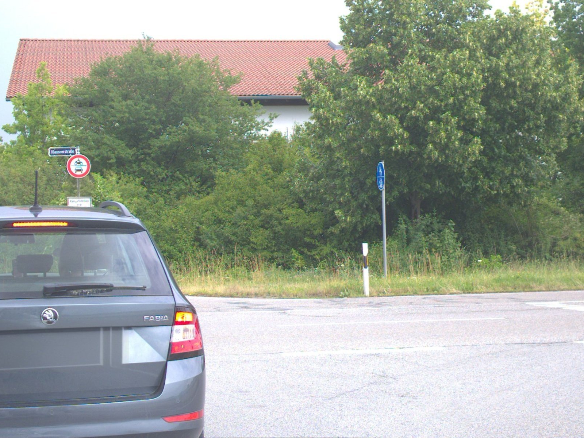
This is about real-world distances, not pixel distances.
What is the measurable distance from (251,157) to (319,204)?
5768mm

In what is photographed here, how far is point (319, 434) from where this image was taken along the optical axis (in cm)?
809

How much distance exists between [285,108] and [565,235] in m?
16.1

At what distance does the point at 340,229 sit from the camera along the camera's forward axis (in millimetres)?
32534

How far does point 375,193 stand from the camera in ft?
107

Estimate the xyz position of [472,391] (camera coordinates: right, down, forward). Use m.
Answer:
(1.42, 1.34, 9.81)

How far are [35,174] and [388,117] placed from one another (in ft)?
39.2

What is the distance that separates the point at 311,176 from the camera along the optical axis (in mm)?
32897

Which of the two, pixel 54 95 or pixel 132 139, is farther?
pixel 54 95

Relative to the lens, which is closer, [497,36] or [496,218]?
[497,36]

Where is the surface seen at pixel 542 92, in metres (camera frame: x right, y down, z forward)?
(6.46, -3.23, 32.20)

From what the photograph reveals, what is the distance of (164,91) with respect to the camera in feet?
125

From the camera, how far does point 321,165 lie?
35.4m

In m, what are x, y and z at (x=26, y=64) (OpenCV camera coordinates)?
(-11.28, -6.53, 53.11)

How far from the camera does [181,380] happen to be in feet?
19.1

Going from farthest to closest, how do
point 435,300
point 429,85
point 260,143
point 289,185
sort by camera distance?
point 260,143
point 289,185
point 429,85
point 435,300

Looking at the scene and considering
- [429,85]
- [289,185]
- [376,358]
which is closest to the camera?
[376,358]

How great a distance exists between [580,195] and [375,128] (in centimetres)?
1062

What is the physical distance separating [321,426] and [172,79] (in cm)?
2989

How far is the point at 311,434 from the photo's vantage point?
809 centimetres

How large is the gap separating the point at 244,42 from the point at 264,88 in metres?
12.2

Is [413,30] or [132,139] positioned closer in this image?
[413,30]

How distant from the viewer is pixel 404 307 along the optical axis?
1993 centimetres
